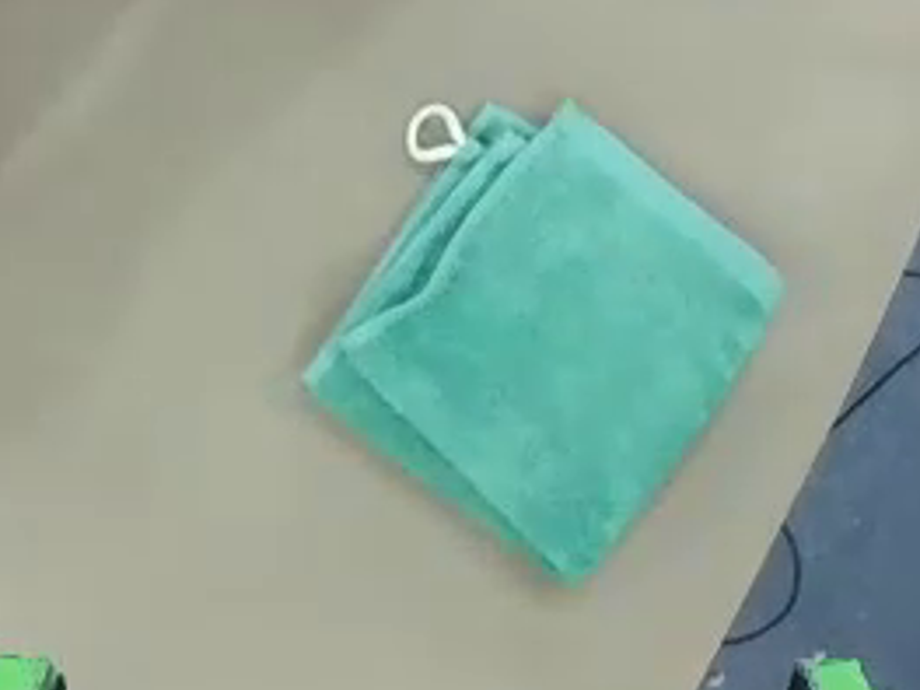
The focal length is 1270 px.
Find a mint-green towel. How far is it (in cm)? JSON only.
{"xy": [557, 320], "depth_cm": 61.6}
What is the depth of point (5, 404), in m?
0.605
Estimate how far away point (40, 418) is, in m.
0.606
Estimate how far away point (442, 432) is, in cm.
59.2
